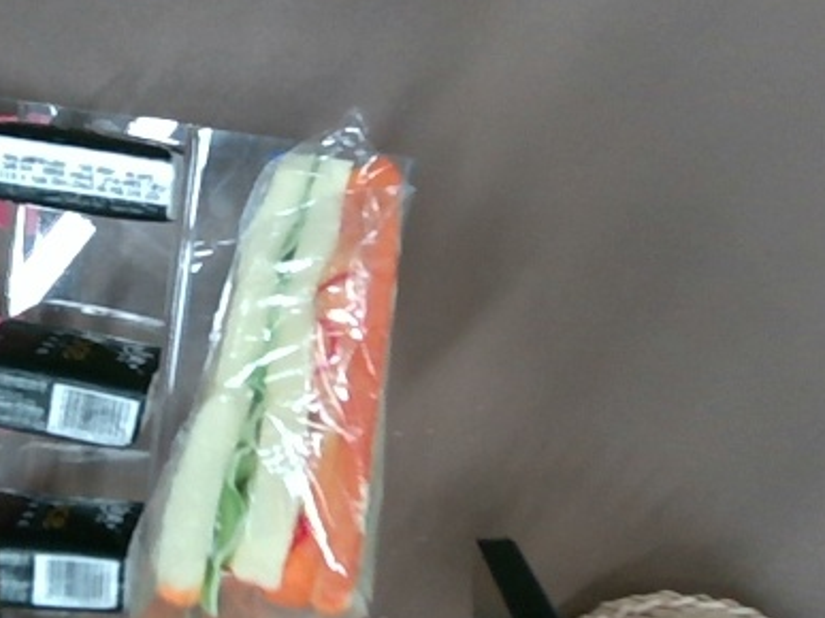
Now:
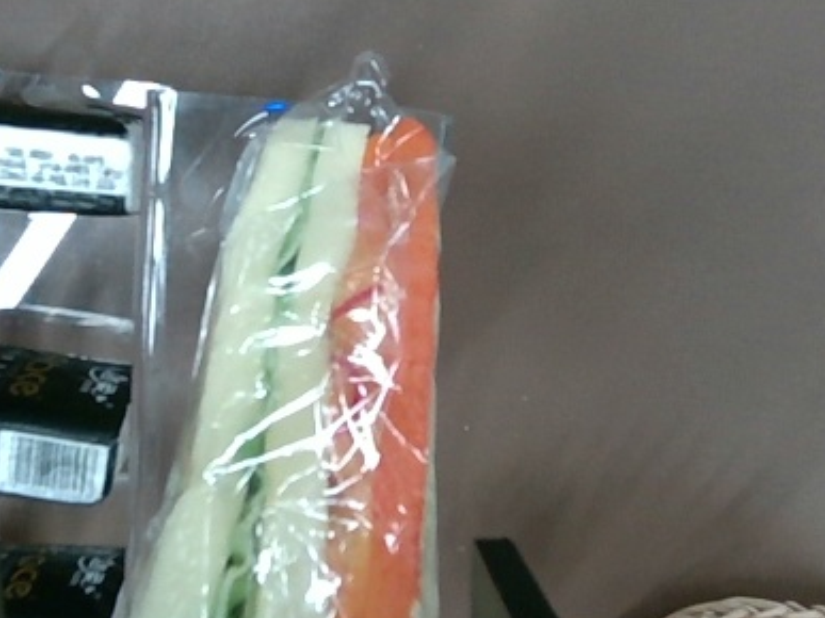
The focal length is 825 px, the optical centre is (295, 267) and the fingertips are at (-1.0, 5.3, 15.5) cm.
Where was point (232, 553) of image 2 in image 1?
[240, 440]
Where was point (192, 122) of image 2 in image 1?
[222, 153]
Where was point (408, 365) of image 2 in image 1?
[371, 328]
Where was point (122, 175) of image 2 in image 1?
[165, 190]
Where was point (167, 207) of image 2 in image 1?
[198, 216]
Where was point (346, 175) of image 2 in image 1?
[333, 194]
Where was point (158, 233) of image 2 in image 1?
[190, 237]
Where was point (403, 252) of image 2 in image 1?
[372, 250]
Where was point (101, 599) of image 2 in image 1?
[120, 533]
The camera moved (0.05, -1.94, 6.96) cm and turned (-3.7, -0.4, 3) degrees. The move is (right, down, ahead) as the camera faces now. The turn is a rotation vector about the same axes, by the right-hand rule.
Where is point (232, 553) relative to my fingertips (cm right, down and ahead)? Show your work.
Match in image 1: (240, 440)
Lens distortion: small
With the camera's turn undone = (240, 440) rotated by (3.7, 0.4, -3) degrees = (254, 387)
Parallax in y = 387 - 553 = -166 px
Pixels from centre = 387 - 267 = 120 px
Depth = (focal length * move down - pixels from centre * move ahead) / parallax = (825 * (-1.94) - 120 * 6.96) / (-166) = (-1600.5 - 835.2) / (-166) = -2435.7 / (-166) = 14.7 cm
Right of the camera = (x - centre x) * depth / focal length = (232 - 295) * 14.7 / 825 = -1.1 cm
Down from the camera = (y - centre y) * depth / focal length = (553 - 267) * 14.7 / 825 = 5.1 cm
From the fingertips = (right, down, depth) - fingertips = (-1.1, 5.1, 14.7) - (-1.0, 5.3, 15.5) = (-0.1, -0.2, -0.8) cm
Between the fingers? yes
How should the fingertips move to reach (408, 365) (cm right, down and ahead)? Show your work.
Match in image 1: (371, 328)
Lens distortion: small
With the camera's turn undone = (371, 328) rotated by (3.7, 0.4, -3) degrees = (378, 270)
Parallax in y = 270 - 365 = -95 px
Pixels from centre = 270 - 267 = 3 px
Depth = (focal length * move down - pixels from centre * move ahead) / parallax = (825 * (-1.94) - 3 * 6.96) / (-95) = (-1600.5 - 20.88) / (-95) = -1621.38 / (-95) = 17.1 cm
Right of the camera = (x - centre x) * depth / focal length = (408 - 295) * 17.1 / 825 = 2.3 cm
Down from the camera = (y - centre y) * depth / focal length = (365 - 267) * 17.1 / 825 = 2.0 cm
From the fingertips = (right, down, depth) - fingertips = (2.3, 2.0, 17.1) - (-1.0, 5.3, 15.5) = (3.3, -3.3, 1.6) cm
Between the fingers? no
